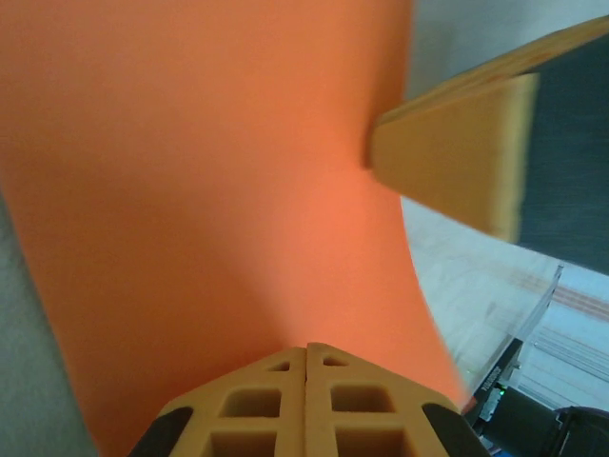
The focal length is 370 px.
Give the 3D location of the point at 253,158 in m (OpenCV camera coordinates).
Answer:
(-0.010, -0.014, 0.077)

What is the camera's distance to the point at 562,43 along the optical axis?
0.083 metres

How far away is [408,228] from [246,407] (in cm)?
9.2

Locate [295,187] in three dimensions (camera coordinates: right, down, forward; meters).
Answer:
(-0.001, -0.009, 0.089)

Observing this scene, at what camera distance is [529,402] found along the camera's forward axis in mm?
383

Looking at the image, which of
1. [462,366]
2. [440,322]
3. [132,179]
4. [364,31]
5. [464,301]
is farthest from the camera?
[462,366]

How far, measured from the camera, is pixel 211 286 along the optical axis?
0.081 meters

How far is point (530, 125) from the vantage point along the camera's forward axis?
74mm

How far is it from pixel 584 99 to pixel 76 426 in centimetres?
11.4

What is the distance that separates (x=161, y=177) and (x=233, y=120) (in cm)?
1.8

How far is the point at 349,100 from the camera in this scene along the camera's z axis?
9.2 centimetres

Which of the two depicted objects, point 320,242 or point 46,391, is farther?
point 320,242

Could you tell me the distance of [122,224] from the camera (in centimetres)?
6.2

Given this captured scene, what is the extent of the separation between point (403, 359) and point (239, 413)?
0.133m

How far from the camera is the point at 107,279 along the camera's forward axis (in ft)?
0.207

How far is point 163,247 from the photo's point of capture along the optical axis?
0.069 metres

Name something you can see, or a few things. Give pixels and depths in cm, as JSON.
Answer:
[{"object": "paper", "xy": [209, 171], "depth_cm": 7.1}]

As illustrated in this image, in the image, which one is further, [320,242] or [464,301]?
[464,301]
